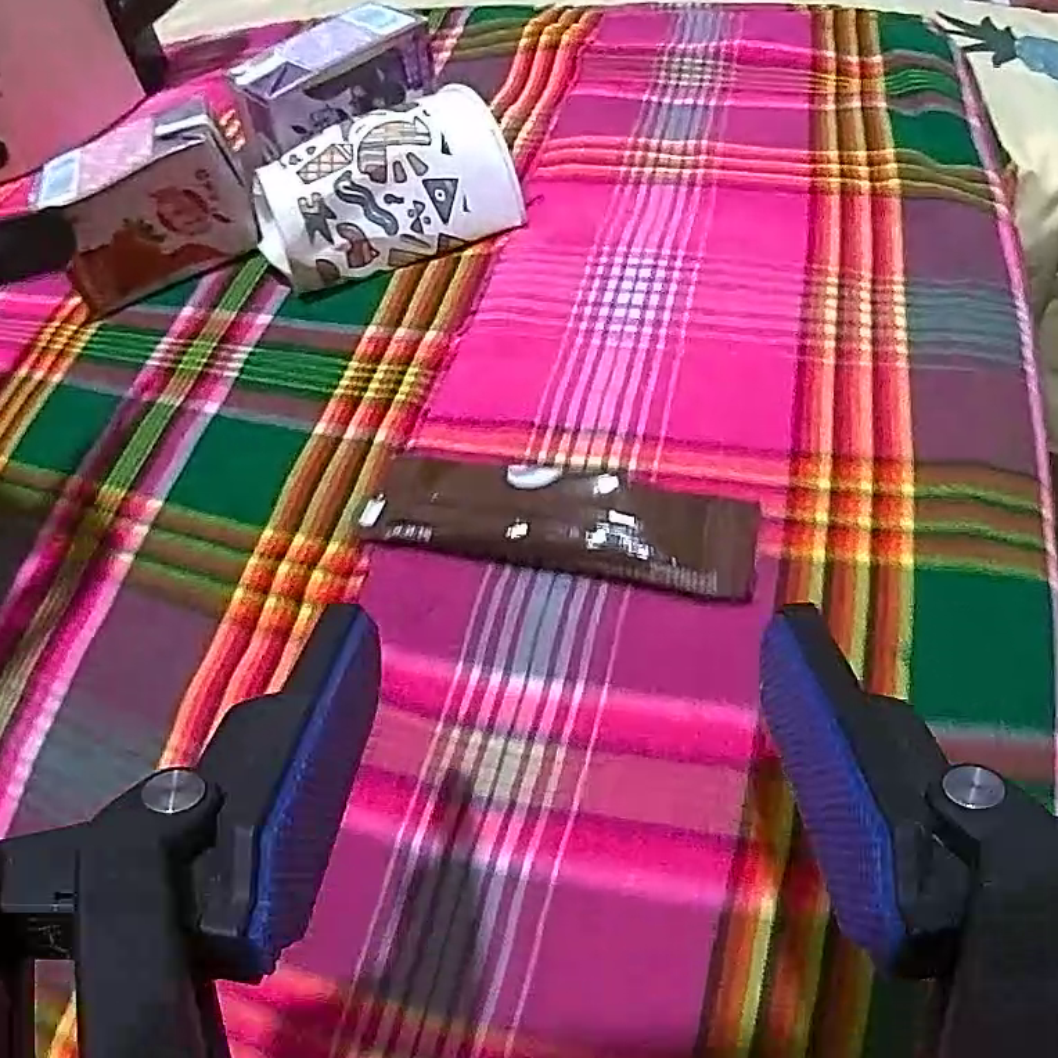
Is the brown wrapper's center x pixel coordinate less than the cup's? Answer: No
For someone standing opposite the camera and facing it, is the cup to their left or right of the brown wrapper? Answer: Right
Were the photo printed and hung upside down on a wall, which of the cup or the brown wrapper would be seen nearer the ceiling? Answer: The brown wrapper
